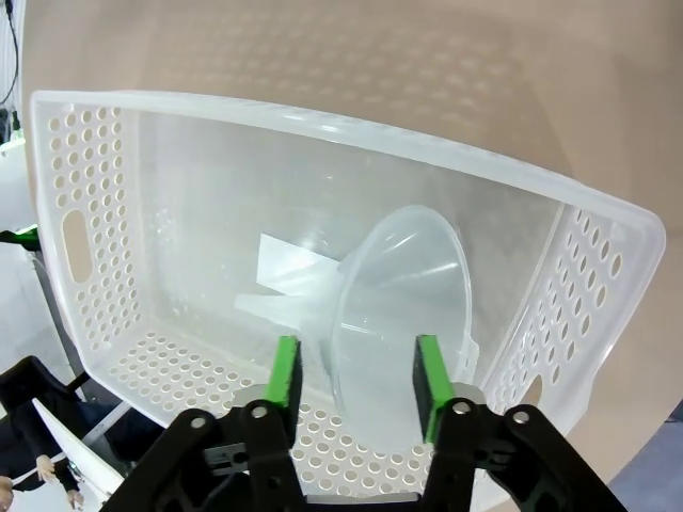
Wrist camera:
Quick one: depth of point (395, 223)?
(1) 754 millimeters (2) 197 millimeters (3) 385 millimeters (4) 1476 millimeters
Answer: (2) 197 millimeters
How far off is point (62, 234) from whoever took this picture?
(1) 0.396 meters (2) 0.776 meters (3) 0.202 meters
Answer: (3) 0.202 meters
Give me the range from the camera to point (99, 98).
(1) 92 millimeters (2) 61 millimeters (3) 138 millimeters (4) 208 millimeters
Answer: (3) 138 millimeters
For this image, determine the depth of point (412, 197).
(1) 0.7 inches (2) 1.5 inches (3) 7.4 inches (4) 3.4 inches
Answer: (3) 7.4 inches
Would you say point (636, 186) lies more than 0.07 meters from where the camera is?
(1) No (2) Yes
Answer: (2) Yes
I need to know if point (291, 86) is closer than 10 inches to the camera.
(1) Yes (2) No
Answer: (1) Yes
